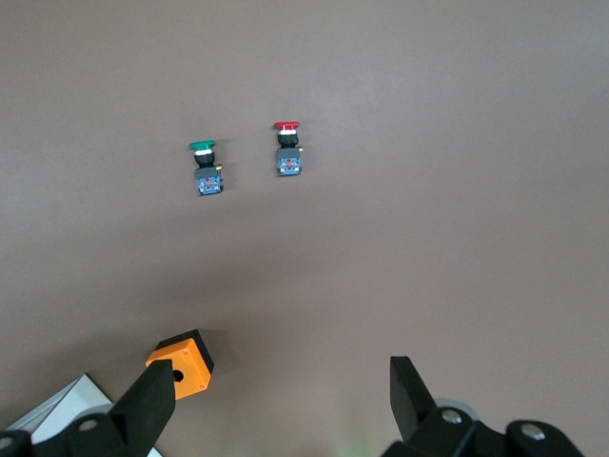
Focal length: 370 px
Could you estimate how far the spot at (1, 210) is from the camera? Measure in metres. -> 0.57 m
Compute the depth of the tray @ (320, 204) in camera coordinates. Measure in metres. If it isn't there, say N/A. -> N/A
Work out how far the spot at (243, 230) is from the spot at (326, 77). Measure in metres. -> 0.27 m
